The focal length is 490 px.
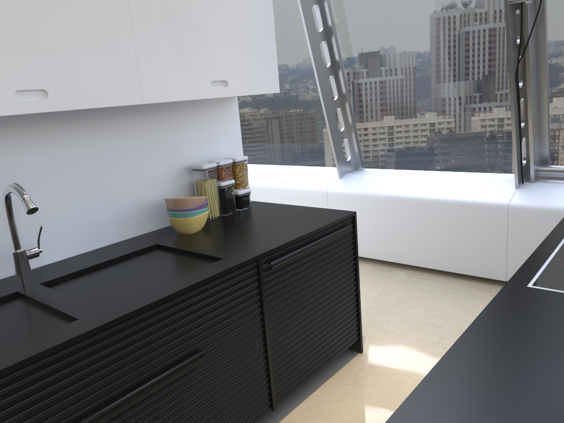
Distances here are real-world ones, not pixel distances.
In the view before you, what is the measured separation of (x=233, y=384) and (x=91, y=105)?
4.19 feet

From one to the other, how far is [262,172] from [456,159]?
201cm

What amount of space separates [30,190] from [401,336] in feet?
7.24

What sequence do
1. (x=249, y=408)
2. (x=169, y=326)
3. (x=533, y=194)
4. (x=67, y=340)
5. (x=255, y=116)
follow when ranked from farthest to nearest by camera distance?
(x=255, y=116), (x=533, y=194), (x=249, y=408), (x=169, y=326), (x=67, y=340)

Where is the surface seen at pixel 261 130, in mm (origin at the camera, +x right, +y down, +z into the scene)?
(-223, -871, 5272)

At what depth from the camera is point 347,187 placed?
4.33 metres

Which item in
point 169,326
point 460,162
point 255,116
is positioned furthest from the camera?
point 255,116

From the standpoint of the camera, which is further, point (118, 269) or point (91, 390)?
point (118, 269)

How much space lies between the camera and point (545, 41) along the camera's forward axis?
322 centimetres

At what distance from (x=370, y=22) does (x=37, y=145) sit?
9.17ft

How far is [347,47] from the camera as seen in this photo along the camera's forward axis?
4.15 metres

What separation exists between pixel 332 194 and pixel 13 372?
3.29 metres

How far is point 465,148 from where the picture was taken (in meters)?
3.97

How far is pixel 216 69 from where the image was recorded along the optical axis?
2.43 m

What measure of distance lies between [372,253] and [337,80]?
5.09 ft

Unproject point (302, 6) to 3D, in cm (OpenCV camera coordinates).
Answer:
(16, -162, 387)

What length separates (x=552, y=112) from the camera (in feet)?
11.3

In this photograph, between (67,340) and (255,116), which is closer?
(67,340)

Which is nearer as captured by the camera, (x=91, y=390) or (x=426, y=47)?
(x=91, y=390)

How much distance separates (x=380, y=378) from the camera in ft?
8.55

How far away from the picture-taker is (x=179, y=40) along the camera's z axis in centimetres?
225

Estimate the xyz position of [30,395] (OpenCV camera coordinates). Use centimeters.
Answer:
(-72, 53, 140)

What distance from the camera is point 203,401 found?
1.92 metres
